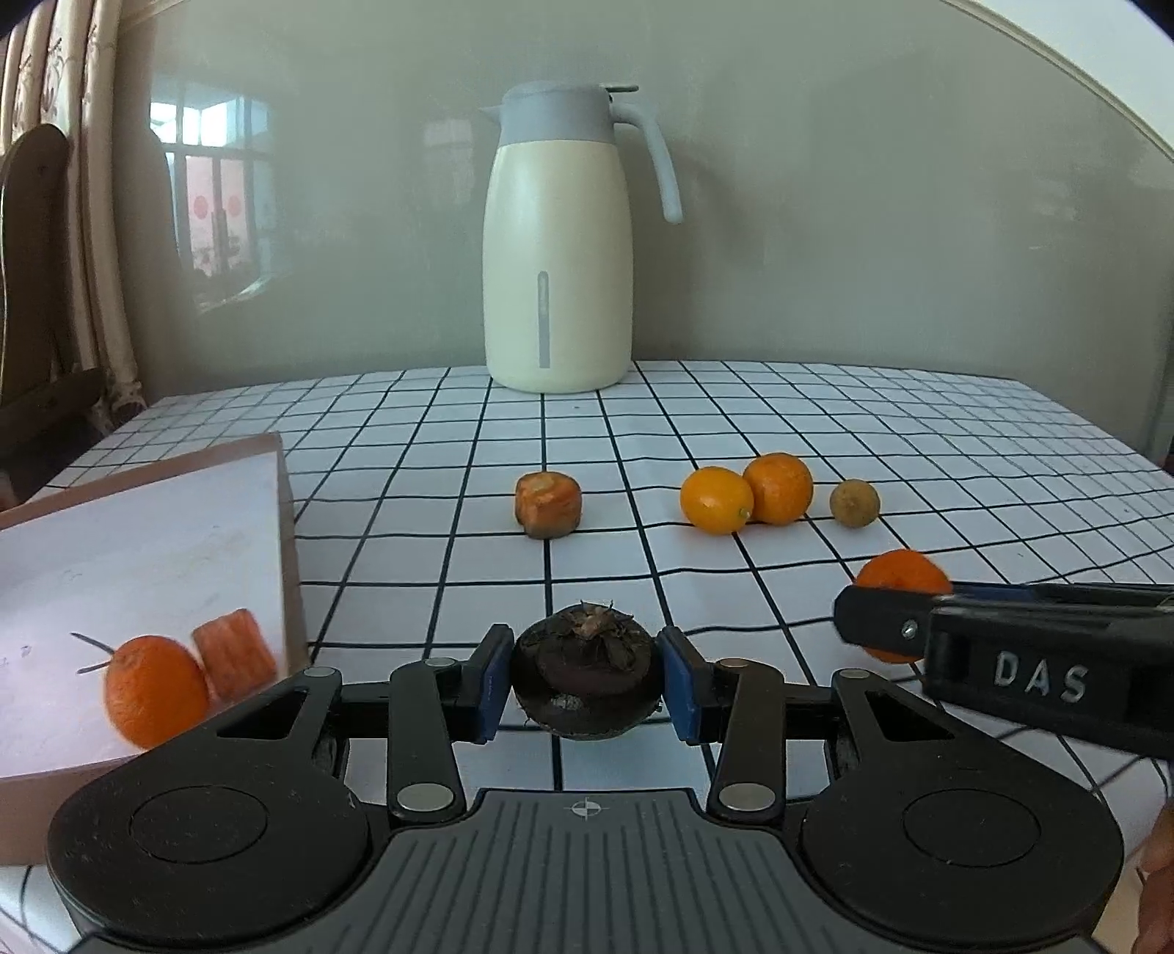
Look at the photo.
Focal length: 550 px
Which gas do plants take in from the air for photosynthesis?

Plants take in carbon dioxide for photosynthesis.

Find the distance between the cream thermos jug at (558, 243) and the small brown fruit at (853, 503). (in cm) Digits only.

29.7

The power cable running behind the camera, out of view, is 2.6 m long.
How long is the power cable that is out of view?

2.6 m

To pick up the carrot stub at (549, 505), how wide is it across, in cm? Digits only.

3.4

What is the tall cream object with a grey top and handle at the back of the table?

It is a thermos jug.

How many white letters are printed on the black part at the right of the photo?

There are three white letters.

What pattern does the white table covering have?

A grid of black lines

